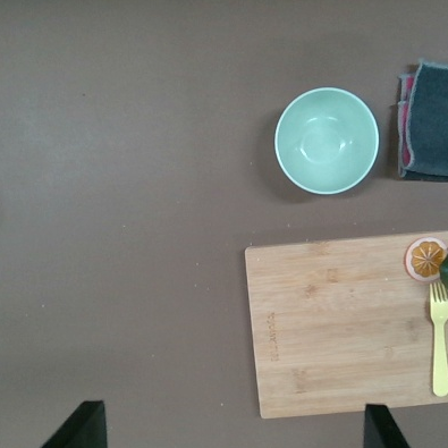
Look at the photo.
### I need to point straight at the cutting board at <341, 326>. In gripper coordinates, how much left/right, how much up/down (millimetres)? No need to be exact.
right by 113 millimeters; down by 83 millimeters

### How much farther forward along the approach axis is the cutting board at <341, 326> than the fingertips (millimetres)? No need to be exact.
about 411 millimeters

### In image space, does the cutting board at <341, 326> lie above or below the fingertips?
above

